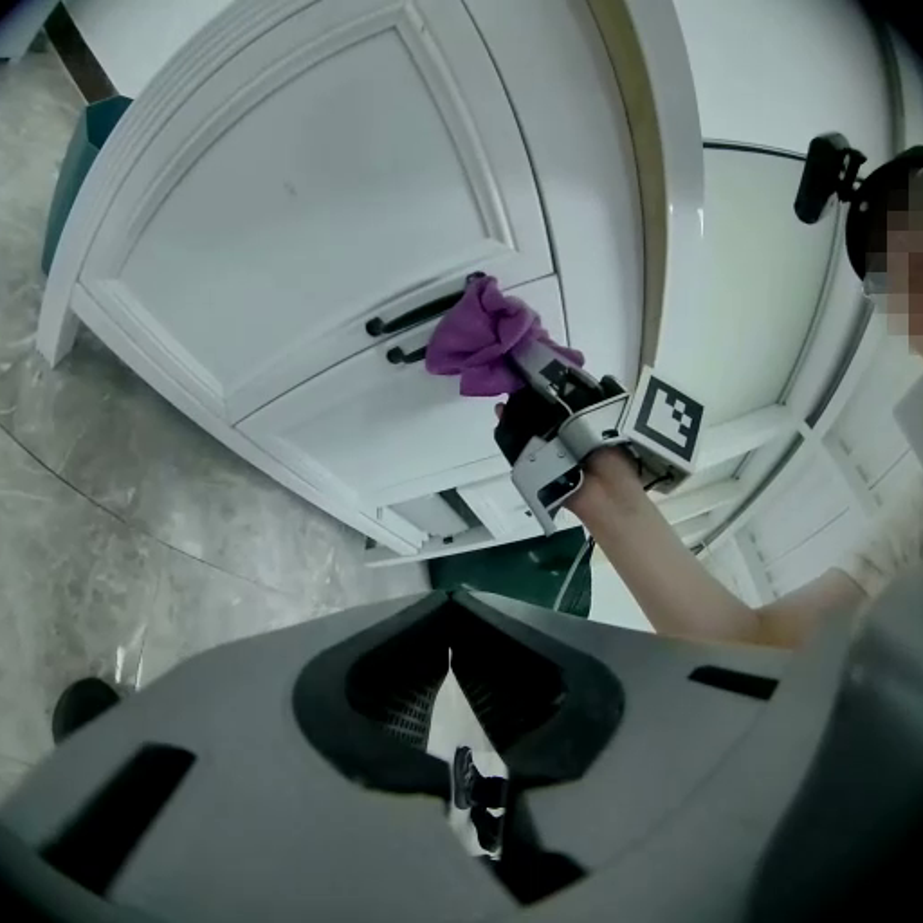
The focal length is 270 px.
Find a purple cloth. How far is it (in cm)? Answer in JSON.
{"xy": [487, 325], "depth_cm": 22.2}
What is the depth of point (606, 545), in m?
0.189
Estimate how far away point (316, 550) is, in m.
0.654
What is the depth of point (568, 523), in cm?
65.0
